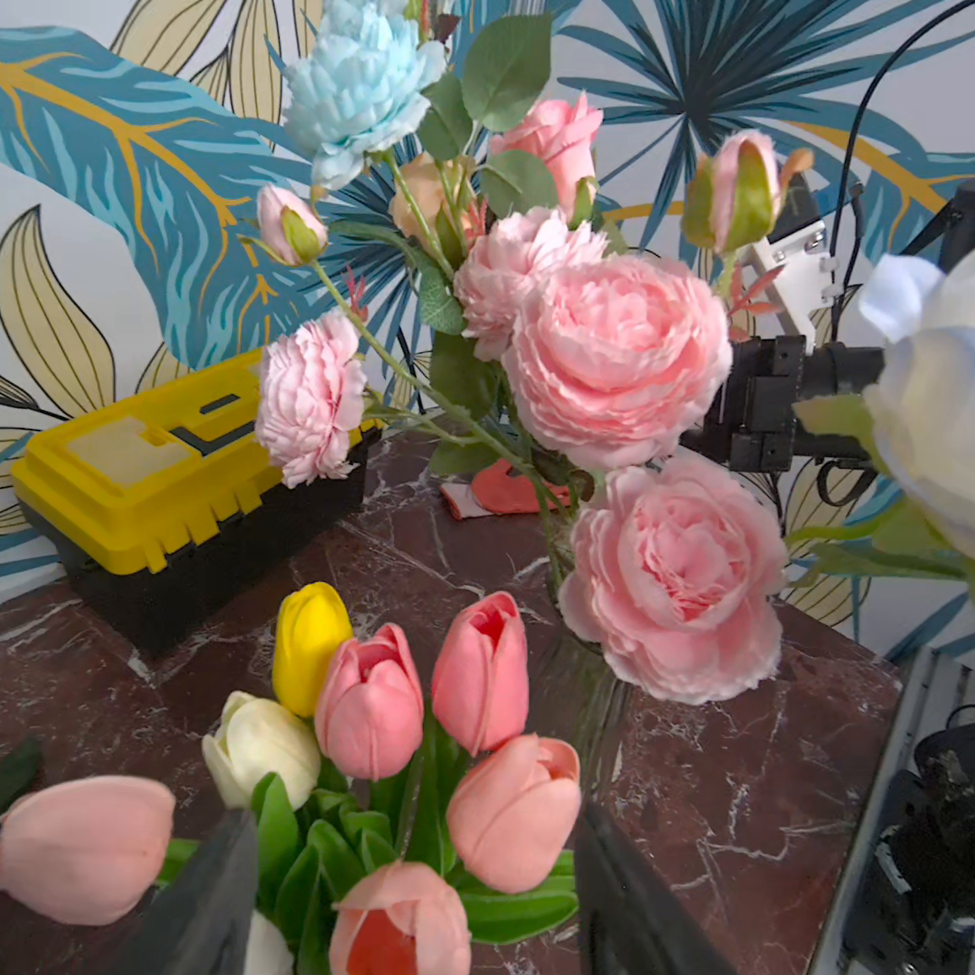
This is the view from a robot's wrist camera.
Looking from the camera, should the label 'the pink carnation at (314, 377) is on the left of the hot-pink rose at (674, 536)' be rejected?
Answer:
no
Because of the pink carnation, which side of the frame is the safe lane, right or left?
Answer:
right
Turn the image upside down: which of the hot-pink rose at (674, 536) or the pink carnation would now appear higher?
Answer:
the hot-pink rose
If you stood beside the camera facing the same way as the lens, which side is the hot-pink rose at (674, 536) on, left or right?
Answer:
right
